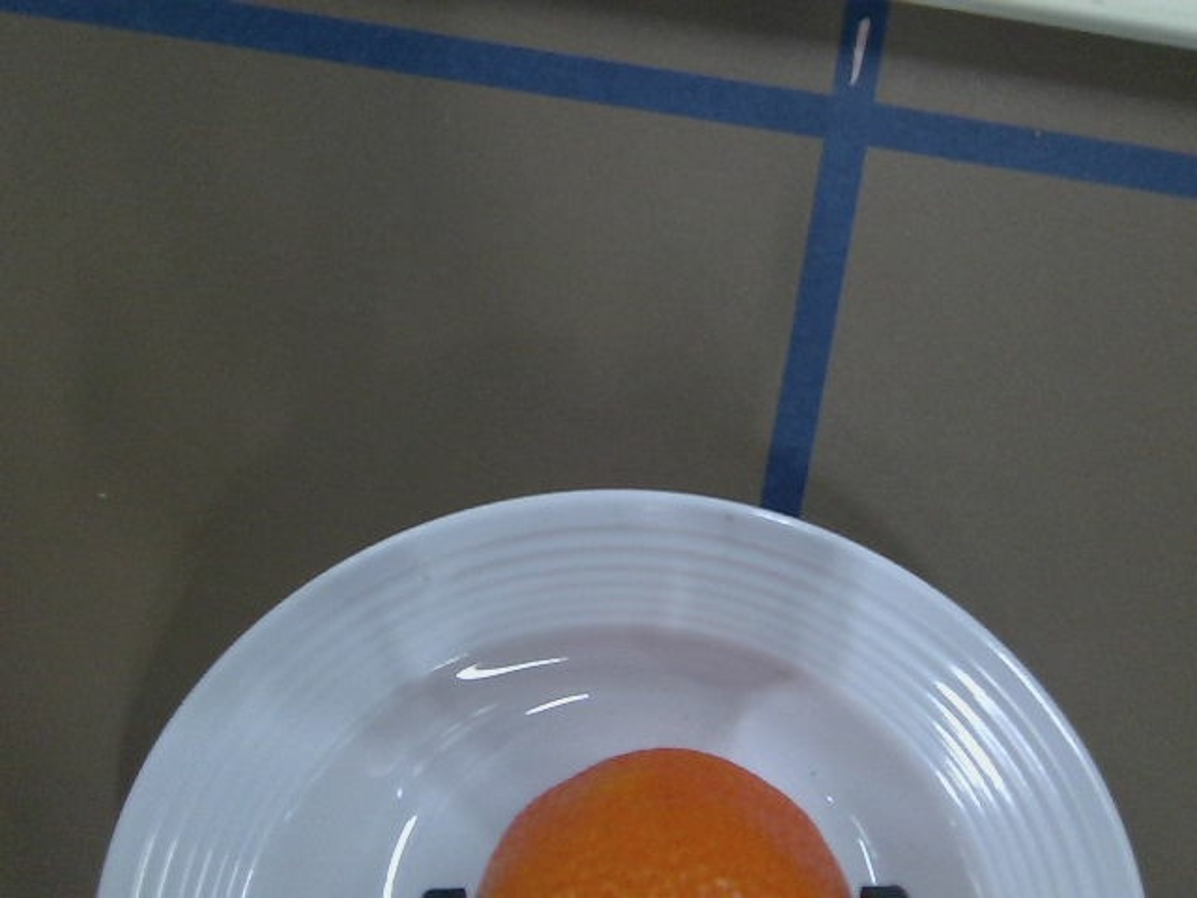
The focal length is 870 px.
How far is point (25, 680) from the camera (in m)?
0.211
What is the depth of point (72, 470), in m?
0.208
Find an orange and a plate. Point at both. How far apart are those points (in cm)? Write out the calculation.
Orange: at (655, 822), depth ≈ 14.3 cm
Plate: at (520, 640), depth ≈ 18.1 cm
Gap across the image ≈ 3.3 cm
Depth gap = 18.1 - 14.3 = 3.8 cm
Total distance = √(gap across the image² + depth gap²) = √(3.3² + 3.8²) = 5.0 cm
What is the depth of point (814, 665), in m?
0.181
